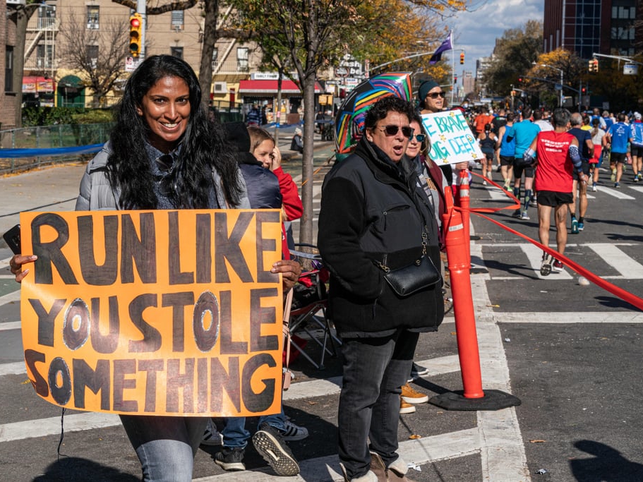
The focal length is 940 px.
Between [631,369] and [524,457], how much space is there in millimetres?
2292

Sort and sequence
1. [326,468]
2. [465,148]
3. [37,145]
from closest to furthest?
[326,468], [465,148], [37,145]

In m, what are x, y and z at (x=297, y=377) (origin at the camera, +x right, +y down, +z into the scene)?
(-0.18, 1.04, 7.14)

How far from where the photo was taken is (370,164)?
177 inches

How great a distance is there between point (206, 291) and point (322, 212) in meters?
1.04

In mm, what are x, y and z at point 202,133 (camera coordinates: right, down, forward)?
(-437, -396, 3454)

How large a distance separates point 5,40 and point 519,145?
23.2 metres

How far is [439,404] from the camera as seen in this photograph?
633 centimetres

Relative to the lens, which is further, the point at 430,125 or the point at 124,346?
the point at 430,125

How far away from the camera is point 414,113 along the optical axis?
16.0 feet

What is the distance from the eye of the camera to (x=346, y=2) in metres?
11.3

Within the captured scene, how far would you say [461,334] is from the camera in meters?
6.37

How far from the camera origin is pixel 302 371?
733 cm

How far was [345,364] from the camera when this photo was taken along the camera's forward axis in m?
4.50

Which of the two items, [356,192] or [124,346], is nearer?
[124,346]

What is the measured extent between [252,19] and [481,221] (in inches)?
245

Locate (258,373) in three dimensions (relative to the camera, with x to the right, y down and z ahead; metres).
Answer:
(-0.23, 0.49, 3.47)

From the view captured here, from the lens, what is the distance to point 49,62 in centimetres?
7855

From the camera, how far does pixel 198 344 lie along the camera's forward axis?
11.3 feet

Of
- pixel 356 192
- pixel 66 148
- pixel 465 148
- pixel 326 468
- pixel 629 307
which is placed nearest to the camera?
pixel 356 192

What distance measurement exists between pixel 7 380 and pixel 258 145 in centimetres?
296

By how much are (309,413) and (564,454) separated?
171 cm

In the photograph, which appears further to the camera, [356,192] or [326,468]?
[326,468]
